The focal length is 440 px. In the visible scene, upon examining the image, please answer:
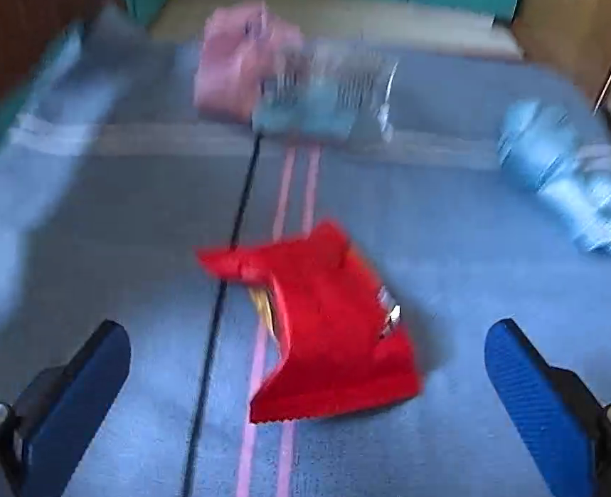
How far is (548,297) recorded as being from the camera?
18.3cm

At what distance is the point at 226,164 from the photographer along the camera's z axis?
233 millimetres

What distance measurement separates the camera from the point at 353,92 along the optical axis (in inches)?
9.08

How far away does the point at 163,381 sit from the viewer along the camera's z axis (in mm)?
157

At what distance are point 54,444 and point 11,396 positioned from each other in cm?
10.7

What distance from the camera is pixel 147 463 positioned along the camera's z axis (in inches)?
5.37

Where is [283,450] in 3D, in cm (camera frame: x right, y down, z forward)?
(-0.8, 7.2, 14.3)

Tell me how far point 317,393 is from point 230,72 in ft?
0.596

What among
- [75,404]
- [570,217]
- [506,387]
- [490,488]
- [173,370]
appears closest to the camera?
[75,404]

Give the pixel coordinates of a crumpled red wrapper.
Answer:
[323, 321]

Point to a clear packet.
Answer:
(338,93)

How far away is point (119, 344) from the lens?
10.2cm

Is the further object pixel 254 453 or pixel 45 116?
pixel 45 116

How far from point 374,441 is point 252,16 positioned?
0.735 feet

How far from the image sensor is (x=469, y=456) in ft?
0.461

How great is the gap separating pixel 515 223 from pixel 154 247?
7.10 inches

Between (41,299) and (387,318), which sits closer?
(387,318)

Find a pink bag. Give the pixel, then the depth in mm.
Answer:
(230,64), 234 mm

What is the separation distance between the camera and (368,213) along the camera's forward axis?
0.699ft

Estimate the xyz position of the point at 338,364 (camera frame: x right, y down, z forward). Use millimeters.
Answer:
(11, 38, 139)
